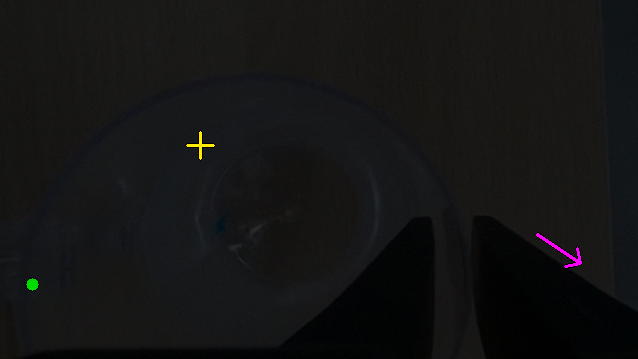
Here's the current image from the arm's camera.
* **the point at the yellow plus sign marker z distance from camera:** 0.173 metres
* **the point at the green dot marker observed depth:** 0.176 metres
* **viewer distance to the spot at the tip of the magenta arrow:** 0.178 metres
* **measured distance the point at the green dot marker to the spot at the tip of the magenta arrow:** 0.179 metres
